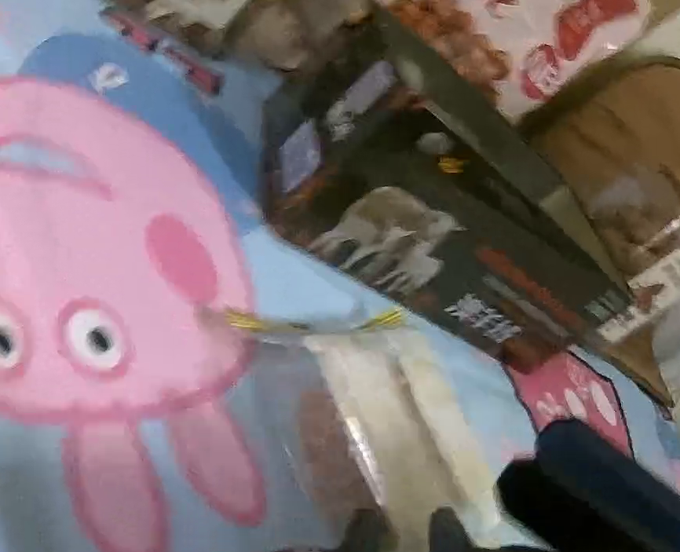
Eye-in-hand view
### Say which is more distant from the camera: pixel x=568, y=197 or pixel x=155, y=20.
Pixel x=568, y=197.

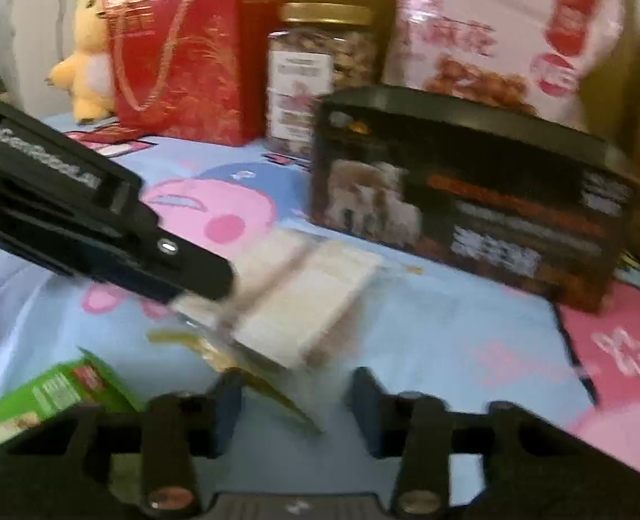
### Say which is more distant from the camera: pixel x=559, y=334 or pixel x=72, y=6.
Pixel x=72, y=6.

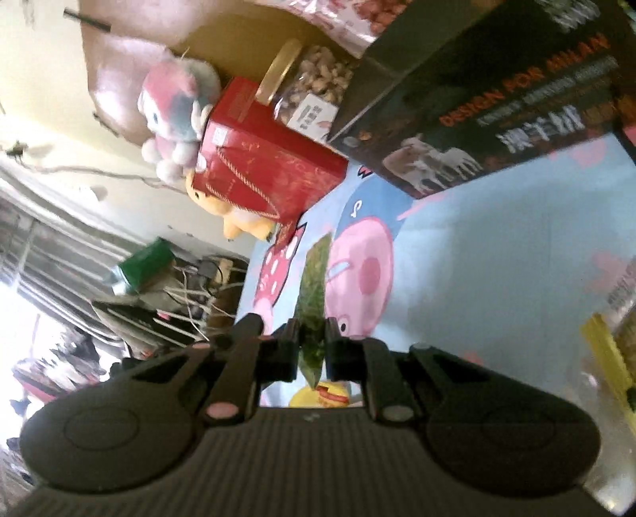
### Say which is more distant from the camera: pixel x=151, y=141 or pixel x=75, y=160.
Pixel x=75, y=160.

